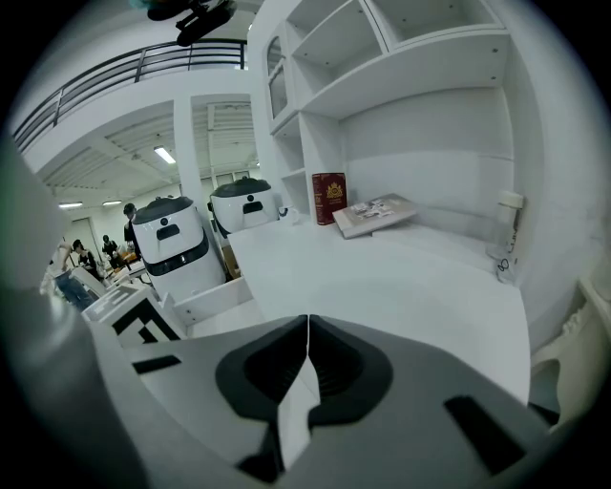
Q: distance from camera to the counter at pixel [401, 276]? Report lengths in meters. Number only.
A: 0.267
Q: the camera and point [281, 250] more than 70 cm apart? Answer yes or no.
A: no
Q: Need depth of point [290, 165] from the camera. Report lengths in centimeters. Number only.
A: 81.9
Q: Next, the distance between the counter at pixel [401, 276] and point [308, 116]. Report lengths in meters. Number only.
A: 0.706
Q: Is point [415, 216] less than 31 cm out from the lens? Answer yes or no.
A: no
